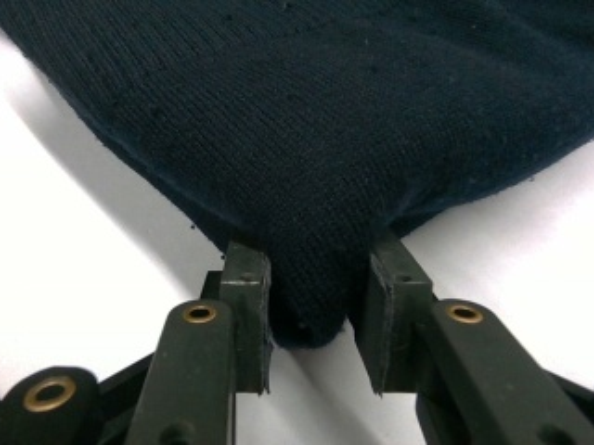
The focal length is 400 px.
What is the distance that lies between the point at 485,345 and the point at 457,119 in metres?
0.062

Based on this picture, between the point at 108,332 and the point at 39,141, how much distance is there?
0.083 m

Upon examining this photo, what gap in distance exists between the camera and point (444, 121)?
0.336 feet

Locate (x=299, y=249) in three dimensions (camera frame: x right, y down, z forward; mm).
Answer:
(0, 5, 81)

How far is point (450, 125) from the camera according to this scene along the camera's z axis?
0.102 meters

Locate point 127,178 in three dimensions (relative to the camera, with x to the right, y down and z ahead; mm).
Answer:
(-64, -16, 147)

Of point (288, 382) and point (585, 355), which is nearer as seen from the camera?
point (288, 382)

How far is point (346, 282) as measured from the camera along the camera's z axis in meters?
0.083

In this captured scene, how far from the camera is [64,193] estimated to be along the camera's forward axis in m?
0.141

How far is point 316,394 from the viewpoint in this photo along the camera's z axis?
0.122 metres

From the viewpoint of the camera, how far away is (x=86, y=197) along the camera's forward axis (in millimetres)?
141

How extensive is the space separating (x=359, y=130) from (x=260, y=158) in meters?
0.025

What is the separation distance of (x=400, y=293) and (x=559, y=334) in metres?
0.111

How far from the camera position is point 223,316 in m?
0.067

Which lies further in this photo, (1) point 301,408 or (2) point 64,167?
(2) point 64,167

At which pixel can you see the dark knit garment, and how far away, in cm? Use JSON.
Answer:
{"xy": [327, 119], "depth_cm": 9.8}

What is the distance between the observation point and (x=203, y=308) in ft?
0.228

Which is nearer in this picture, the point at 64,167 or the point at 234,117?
the point at 234,117
